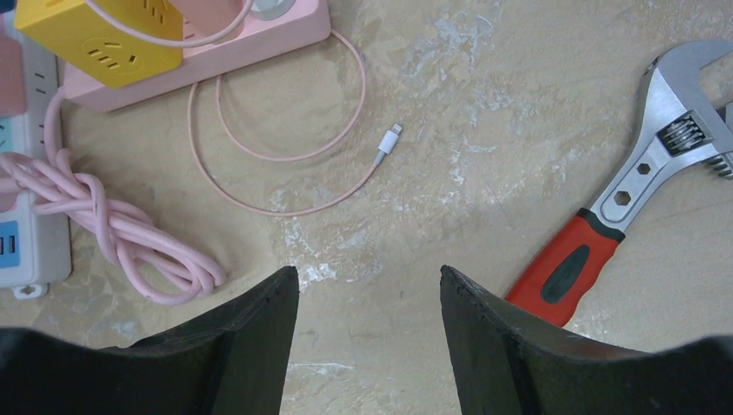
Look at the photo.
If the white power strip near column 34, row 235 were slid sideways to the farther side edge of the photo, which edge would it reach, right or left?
right

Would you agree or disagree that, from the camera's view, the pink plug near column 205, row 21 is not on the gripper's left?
disagree

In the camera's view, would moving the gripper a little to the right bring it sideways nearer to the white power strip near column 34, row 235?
no

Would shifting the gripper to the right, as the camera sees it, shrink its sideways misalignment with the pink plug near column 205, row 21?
no

